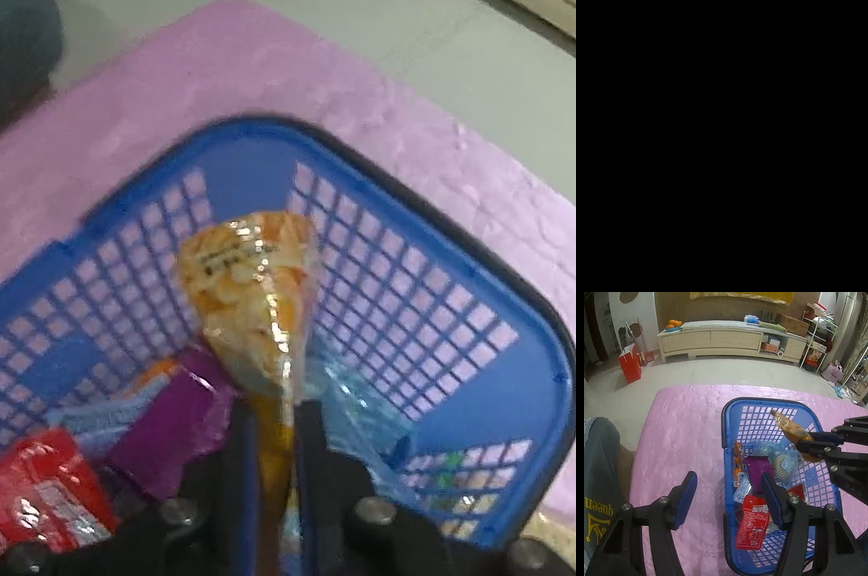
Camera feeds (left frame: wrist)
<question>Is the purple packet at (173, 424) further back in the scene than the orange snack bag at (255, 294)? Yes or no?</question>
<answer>Yes.</answer>
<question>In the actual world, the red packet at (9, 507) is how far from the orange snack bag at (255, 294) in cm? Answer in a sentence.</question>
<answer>A string stretched from the red packet at (9, 507) to the orange snack bag at (255, 294) would measure 16.2 cm.</answer>
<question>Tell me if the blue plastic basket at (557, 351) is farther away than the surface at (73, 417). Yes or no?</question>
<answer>No.</answer>
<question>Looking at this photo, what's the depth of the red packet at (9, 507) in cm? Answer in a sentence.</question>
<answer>The image puts the red packet at (9, 507) at a depth of 18.2 cm.</answer>
